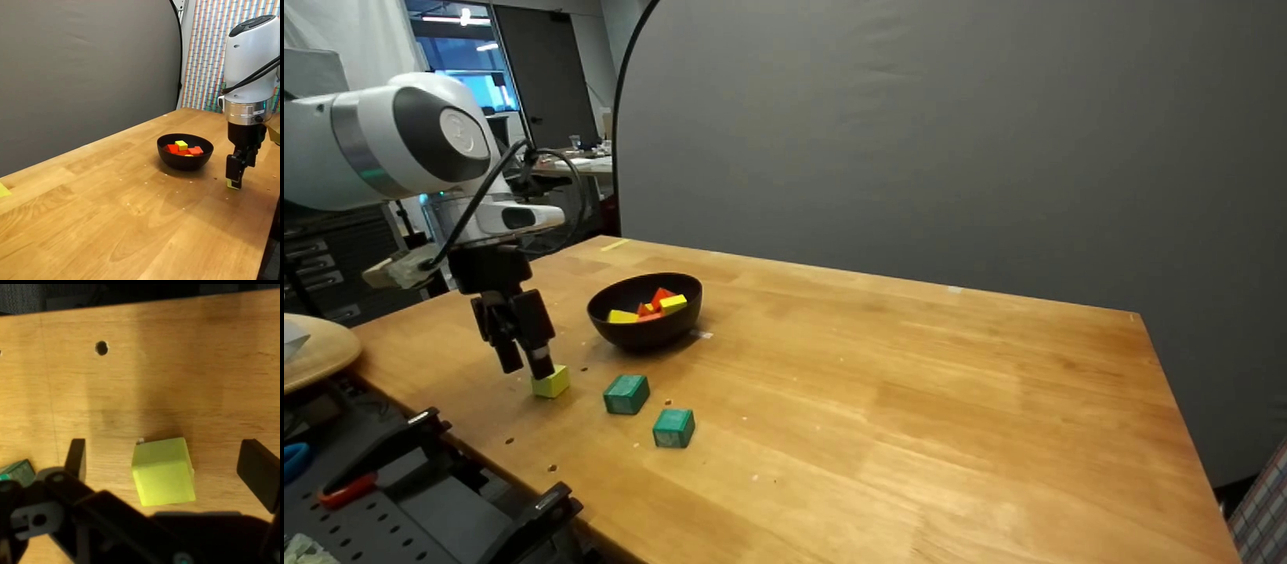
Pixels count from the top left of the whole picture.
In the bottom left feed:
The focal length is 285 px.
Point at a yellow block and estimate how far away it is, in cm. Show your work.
Location: (164, 478)
Endpoints: (158, 440), (167, 504)
Apparent size = √((167 - 158)² + (504 - 440)²) = 65 px
Actual size ≈ 4.1 cm
Depth = focal length × actual size / apparent size = 285 × 4.1 / 65 = 18.0 cm
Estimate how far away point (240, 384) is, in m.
0.176
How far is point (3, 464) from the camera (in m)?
0.231
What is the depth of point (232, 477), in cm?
19.2
